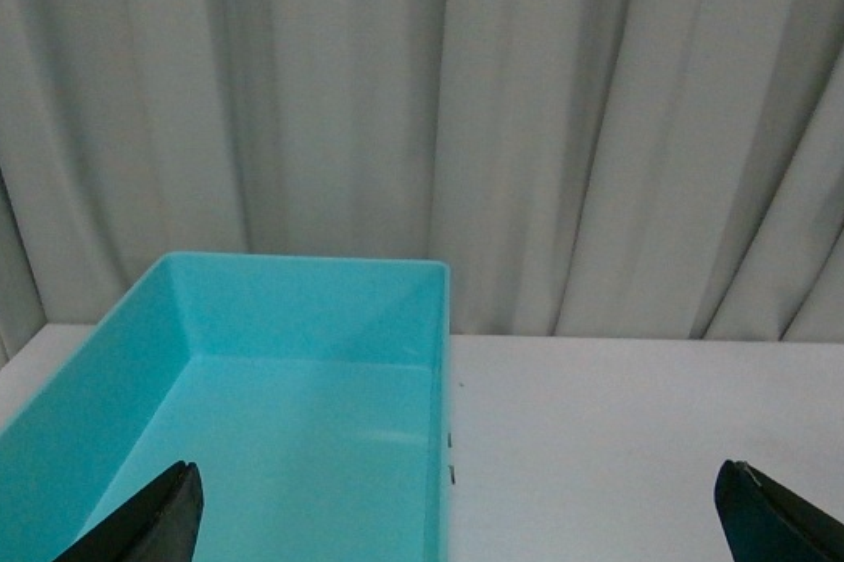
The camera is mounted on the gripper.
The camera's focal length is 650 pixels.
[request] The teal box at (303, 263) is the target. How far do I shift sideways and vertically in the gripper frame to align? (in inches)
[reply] It's 3.1 in to the left and 5.7 in down in the gripper's frame.
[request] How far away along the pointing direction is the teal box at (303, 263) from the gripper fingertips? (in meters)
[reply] 0.404 m along the approach axis.
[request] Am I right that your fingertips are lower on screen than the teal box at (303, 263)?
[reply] Yes.
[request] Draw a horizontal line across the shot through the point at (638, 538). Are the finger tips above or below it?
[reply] In the shot, the finger tips are above the point at (638, 538).
